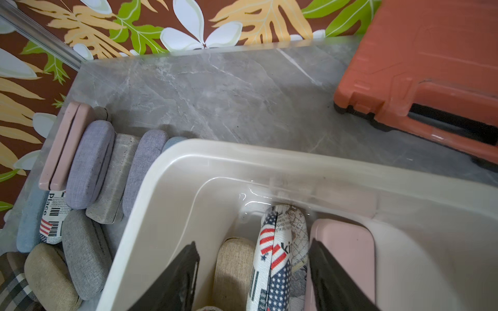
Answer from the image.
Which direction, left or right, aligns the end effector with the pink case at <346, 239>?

Right.

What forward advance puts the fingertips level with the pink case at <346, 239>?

About 74 mm.

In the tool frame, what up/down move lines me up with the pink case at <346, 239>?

Down by 77 mm.

